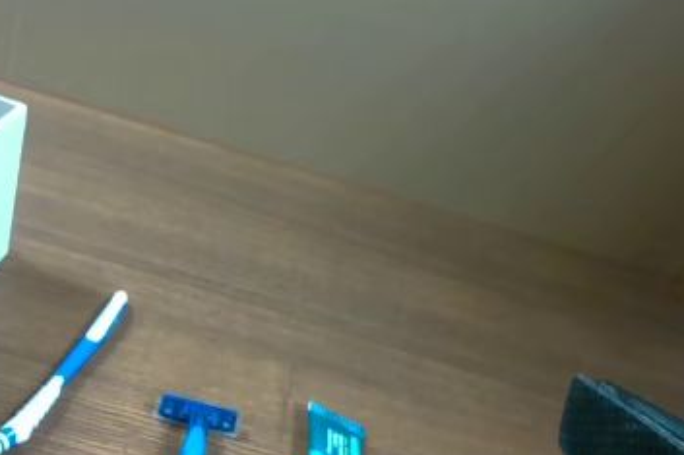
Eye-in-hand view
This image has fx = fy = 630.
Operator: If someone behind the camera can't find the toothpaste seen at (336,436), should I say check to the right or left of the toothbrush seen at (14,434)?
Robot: Right.
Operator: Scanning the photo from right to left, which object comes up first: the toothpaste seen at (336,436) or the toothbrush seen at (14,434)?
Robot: The toothpaste.
